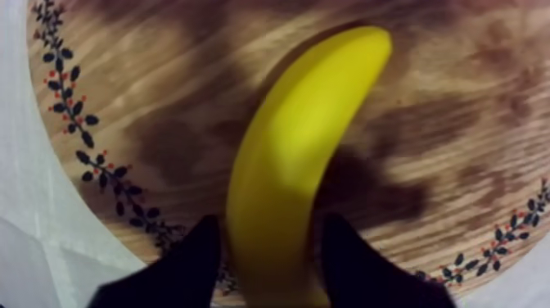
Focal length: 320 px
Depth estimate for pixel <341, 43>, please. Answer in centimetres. 9.7 cm.
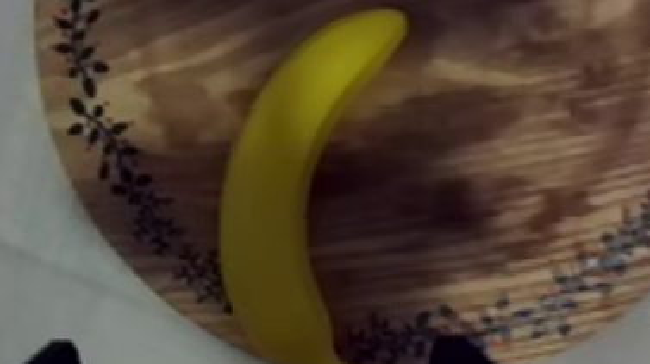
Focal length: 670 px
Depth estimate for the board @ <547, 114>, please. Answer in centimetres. 25.5 cm.
